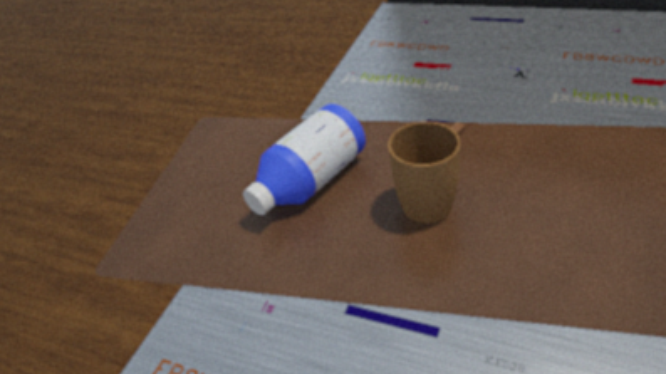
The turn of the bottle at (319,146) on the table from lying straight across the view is 50°.
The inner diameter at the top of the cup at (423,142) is 0.06 m.
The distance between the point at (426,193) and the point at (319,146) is 0.12 m.
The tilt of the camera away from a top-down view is 48°.
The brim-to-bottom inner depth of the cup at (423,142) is 0.07 m.
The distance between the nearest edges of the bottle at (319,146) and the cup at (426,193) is 0.06 m.
